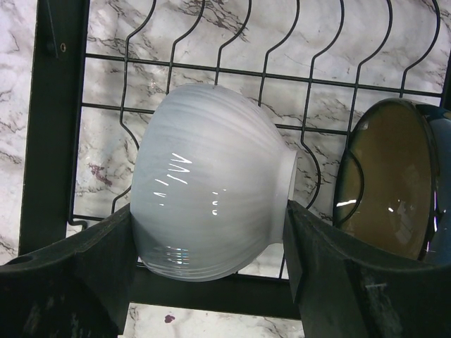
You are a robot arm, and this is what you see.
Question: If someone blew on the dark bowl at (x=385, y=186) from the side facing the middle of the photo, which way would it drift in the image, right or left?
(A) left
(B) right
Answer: B

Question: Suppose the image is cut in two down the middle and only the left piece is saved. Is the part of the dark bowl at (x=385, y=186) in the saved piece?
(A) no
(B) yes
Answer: A

